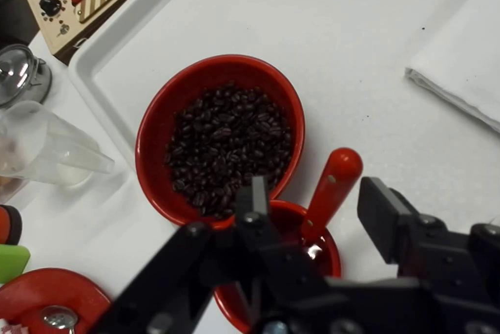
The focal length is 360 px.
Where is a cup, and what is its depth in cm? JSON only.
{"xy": [42, 151], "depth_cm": 34.5}
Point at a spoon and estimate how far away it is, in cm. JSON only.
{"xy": [59, 317], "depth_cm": 36.9}
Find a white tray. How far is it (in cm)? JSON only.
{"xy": [337, 32], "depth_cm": 36.6}
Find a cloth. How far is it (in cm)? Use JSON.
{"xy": [487, 64], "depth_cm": 28.8}
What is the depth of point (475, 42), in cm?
29.7
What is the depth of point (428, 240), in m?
0.113
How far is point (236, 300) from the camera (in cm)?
27.2
